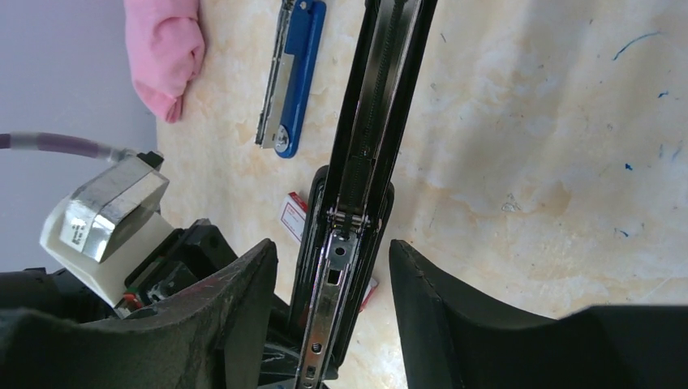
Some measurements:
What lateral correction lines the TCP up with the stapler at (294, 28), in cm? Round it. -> left by 4
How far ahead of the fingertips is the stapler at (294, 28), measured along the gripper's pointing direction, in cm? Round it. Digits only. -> 23
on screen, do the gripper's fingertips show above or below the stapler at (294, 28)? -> below
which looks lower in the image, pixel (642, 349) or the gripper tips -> pixel (642, 349)
